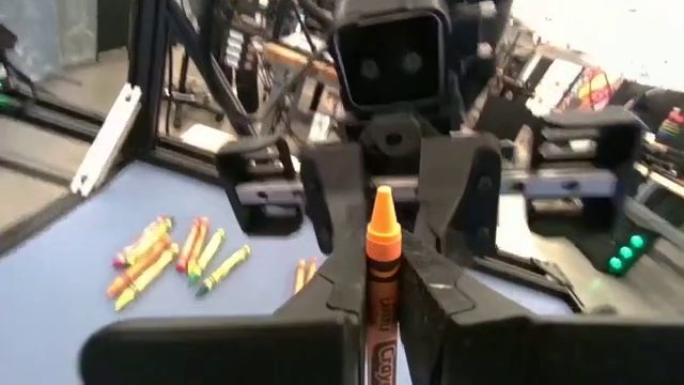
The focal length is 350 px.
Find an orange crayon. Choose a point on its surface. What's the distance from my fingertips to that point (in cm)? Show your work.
Where the fingertips would meet: pixel (373, 248), depth ~ 10.9 cm
Orange crayon: pixel (124, 279), depth ~ 32.5 cm
Ahead = object depth - fingertip depth = 32.5 - 10.9 = 21.6 cm
Right of the fingertips ~ -21.5 cm
Down from the fingertips ~ 6.7 cm
Straight-line distance = sqrt(ahead**2 + right**2 + down**2) = sqrt(21.6**2 + (-21.5)**2 + 6.7**2) = 31.2 cm
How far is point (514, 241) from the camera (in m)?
0.678
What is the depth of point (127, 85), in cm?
45.5
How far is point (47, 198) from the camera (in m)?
0.383
